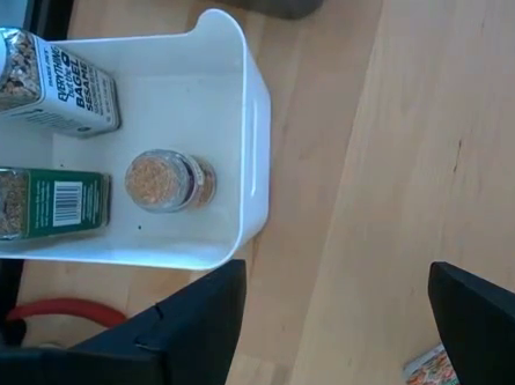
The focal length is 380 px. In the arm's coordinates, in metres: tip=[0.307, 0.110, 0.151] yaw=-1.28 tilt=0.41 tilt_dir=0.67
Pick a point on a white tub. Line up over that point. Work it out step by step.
White tub: at (246, 150)
Spot straight below the gripper: (353, 244)
Error right in the image: about -0.054 m
Error up in the image: about 0.055 m
Image right, in the arm's axes = (cos(yaw), sin(yaw)) = (cos(-1.28), sin(-1.28)) = (0.287, -0.958)
Image up, in the arm's axes = (-sin(yaw), cos(yaw)) = (0.958, 0.287)
Move = error right * image right + error up * image up = -0.054 * (0.287, -0.958) + 0.055 * (0.958, 0.287) = (0.037, 0.068) m
Target = tip + move = (0.307, 0.110) + (0.037, 0.068) = (0.344, 0.178) m
Distance to move = sqrt(0.037^2 + 0.068^2) = 0.077 m
Already lined up (within 0.02 m)? 0.077 >= 0.02, so no
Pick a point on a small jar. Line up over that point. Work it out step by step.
Small jar: at (167, 183)
Spot straight below the gripper: (353, 244)
Error right in the image: about -0.106 m
Error up in the image: about 0.040 m
Image right, in the arm's axes = (cos(yaw), sin(yaw)) = (cos(-1.28), sin(-1.28)) = (0.287, -0.958)
Image up, in the arm's axes = (-sin(yaw), cos(yaw)) = (0.958, 0.287)
Move = error right * image right + error up * image up = -0.106 * (0.287, -0.958) + 0.040 * (0.958, 0.287) = (0.008, 0.113) m
Target = tip + move = (0.307, 0.110) + (0.008, 0.113) = (0.315, 0.223) m
Distance to move = sqrt(0.008^2 + 0.113^2) = 0.113 m
Already lined up (within 0.02 m)? 0.113 >= 0.02, so no
